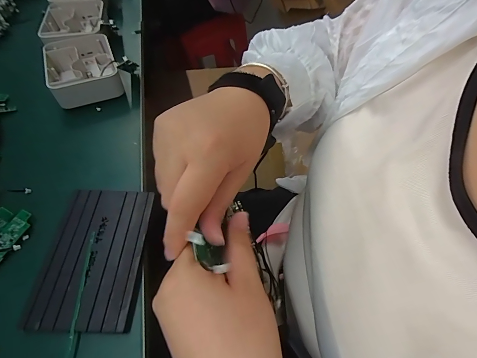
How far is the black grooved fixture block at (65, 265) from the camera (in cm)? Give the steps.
Edges: (87, 190), (87, 332)
Physical span ~ 15.1 cm
Span in pixels = 332 - 190 = 142 px
Focal length ~ 280 px
Distance = focal length * physical span / span in pixels = 280 * 15.1 / 142 = 29.8 cm
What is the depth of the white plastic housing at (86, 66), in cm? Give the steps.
Edges: (45, 82), (115, 65)
Physical span ~ 11.5 cm
Span in pixels = sqrt((115 - 45)**2 + (82 - 65)**2) = 72 px
Distance = focal length * physical span / span in pixels = 280 * 11.5 / 72 = 44.7 cm
